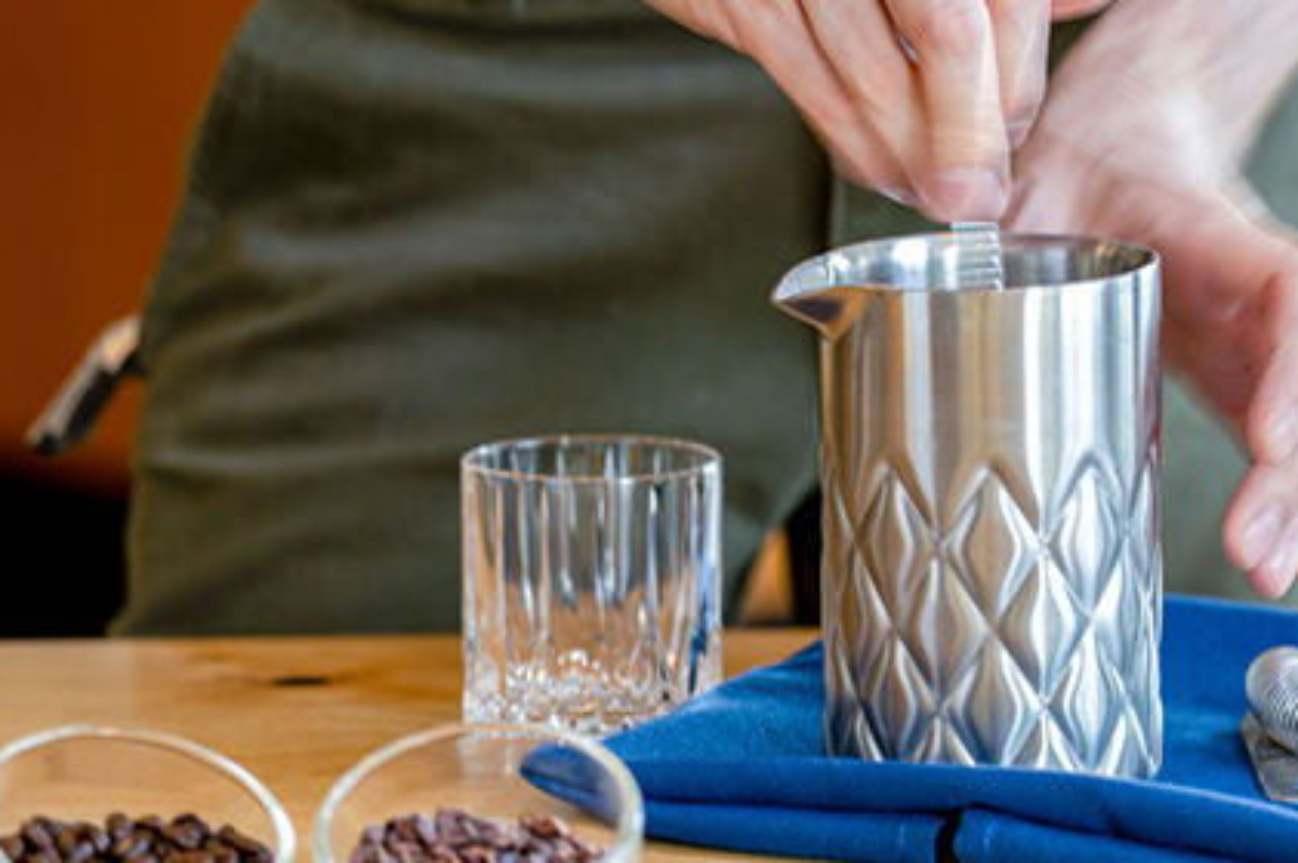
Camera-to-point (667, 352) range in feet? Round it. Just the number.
4
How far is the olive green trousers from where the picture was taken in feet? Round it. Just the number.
4
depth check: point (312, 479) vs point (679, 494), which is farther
point (312, 479)
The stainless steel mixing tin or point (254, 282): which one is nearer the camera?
stainless steel mixing tin
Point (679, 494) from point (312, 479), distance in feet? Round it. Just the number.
1
